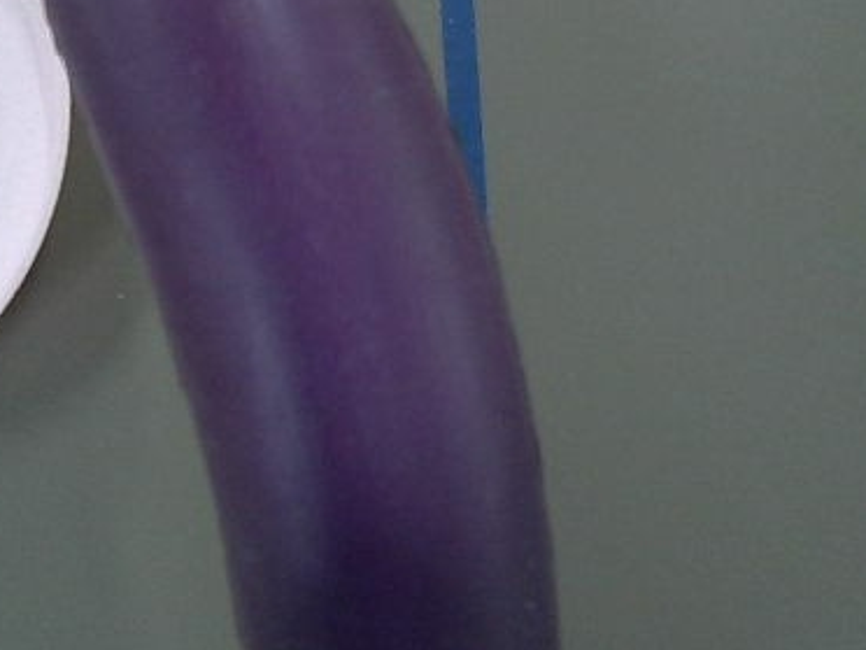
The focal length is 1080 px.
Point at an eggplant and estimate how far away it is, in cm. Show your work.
Position in the image: (257, 99)
Opposite edges: (159, 304), (476, 209)
Size in pixels = sqrt((476 - 159)**2 + (304 - 209)**2) = 331 px
Actual size ~ 3.3 cm
Distance = focal length * actual size / size in pixels = 1080 * 3.3 / 331 = 10.8 cm
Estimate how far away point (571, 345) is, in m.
0.324
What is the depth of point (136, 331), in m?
0.343
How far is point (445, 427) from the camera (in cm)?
10.0
